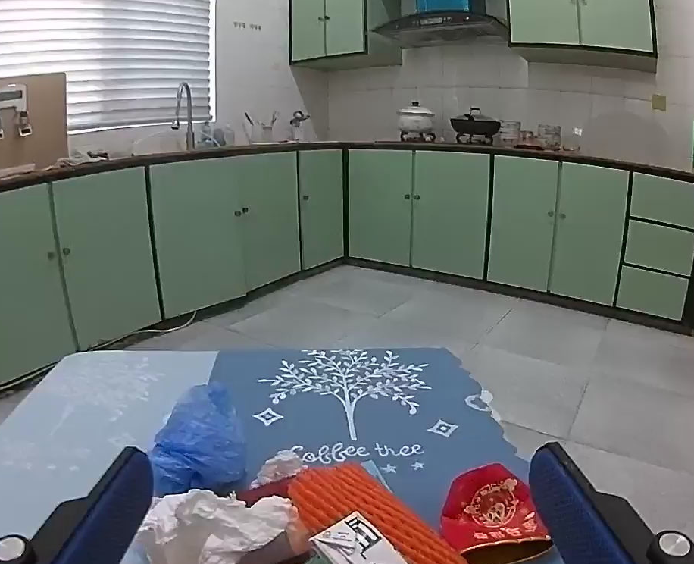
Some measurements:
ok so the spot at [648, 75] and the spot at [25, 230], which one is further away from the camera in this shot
My answer is the spot at [648, 75].

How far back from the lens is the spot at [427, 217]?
2.54 meters, roughly.

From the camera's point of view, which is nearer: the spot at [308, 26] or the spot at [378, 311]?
The spot at [378, 311] is nearer the lens.

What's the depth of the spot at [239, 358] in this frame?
Roughly 0.61 meters.

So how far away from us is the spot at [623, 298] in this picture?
1.99 meters.

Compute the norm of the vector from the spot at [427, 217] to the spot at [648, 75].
They're about 1.58 meters apart.

